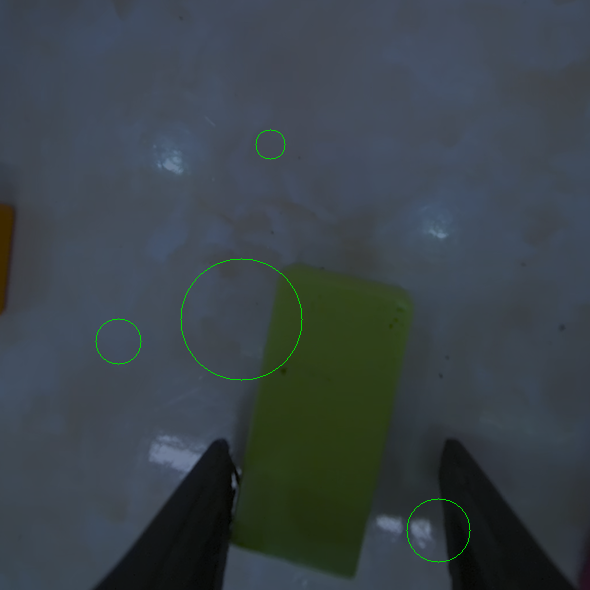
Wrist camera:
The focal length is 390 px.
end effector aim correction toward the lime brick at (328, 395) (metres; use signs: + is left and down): [0.004, -0.028]
